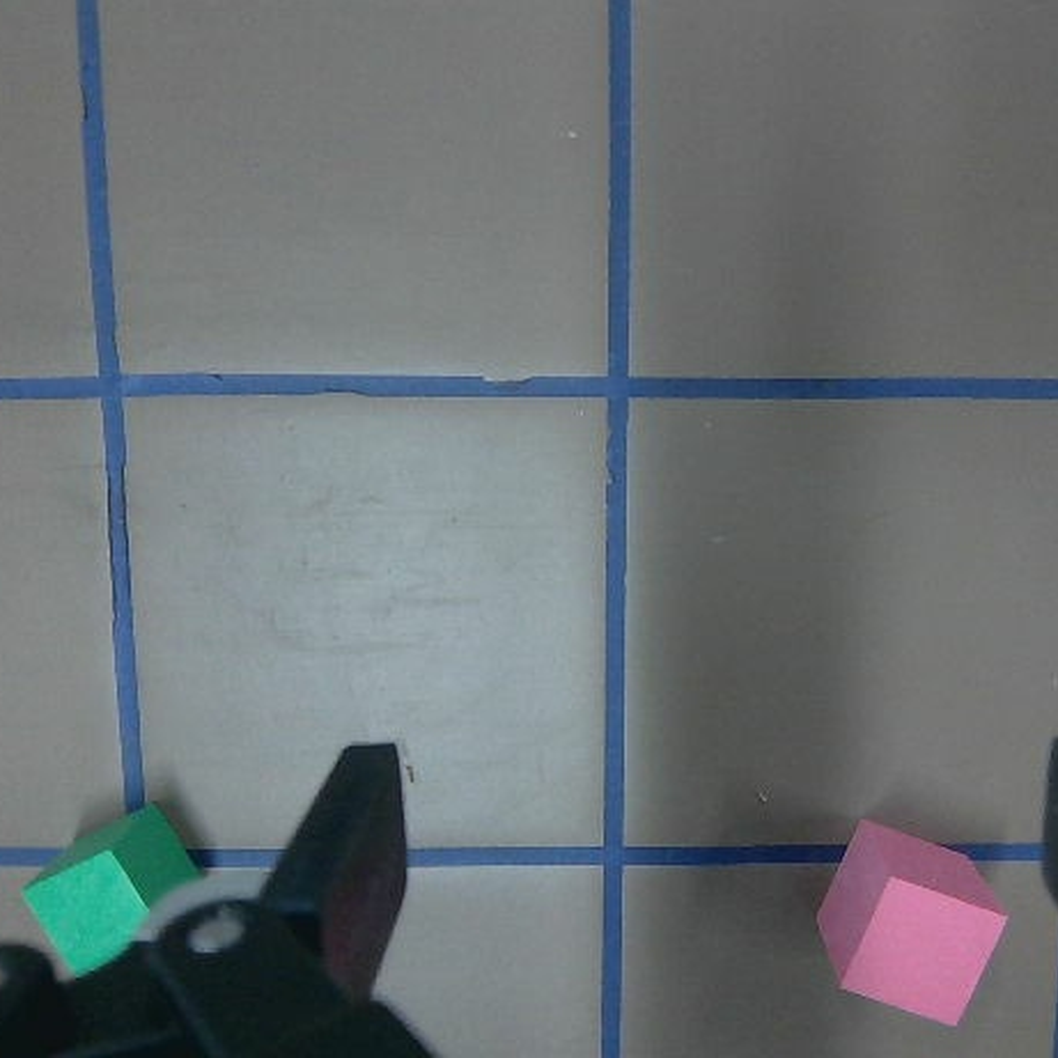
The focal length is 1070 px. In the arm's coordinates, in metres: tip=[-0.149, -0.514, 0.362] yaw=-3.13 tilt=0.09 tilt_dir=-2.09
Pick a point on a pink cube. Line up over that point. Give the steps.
Pink cube: at (912, 919)
Where the gripper would land: (650, 490)
Offset right in the picture ~ 0.115 m
Offset up in the picture ~ -0.191 m
Picture right, in the arm's axes = (cos(yaw), sin(yaw)) = (cos(-3.13), sin(-3.13)) = (-1.000, -0.012)
Picture up, in the arm's axes = (-sin(yaw), cos(yaw)) = (0.012, -1.000)
Move = offset right * picture right + offset up * picture up = 0.115 * (-1.000, -0.012) + (-0.191) * (0.012, -1.000) = (-0.117, 0.190) m
Goal = tip + move = (-0.149, -0.514) + (-0.117, 0.190) = (-0.266, -0.324) m
Distance to move = sqrt((-0.117)**2 + 0.190**2) = 0.223 m
Lined up to begin with (within 0.02 m)? 0.223 >= 0.02, so no
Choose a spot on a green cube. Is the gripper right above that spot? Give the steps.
Green cube: at (111, 887)
Where the gripper would land: (650, 490)
Offset right in the picture ~ -0.249 m
Offset up in the picture ~ -0.172 m
Picture right, in the arm's axes = (cos(yaw), sin(yaw)) = (cos(-3.13), sin(-3.13)) = (-1.000, -0.012)
Picture up, in the arm's axes = (-sin(yaw), cos(yaw)) = (0.012, -1.000)
Move = offset right * picture right + offset up * picture up = -0.249 * (-1.000, -0.012) + (-0.172) * (0.012, -1.000) = (0.247, 0.175) m
Goal = tip + move = (-0.149, -0.514) + (0.247, 0.175) = (0.098, -0.339) m
Distance to move = sqrt(0.247**2 + 0.175**2) = 0.303 m
Lined up (within 0.02 m)? 0.303 >= 0.02, so no
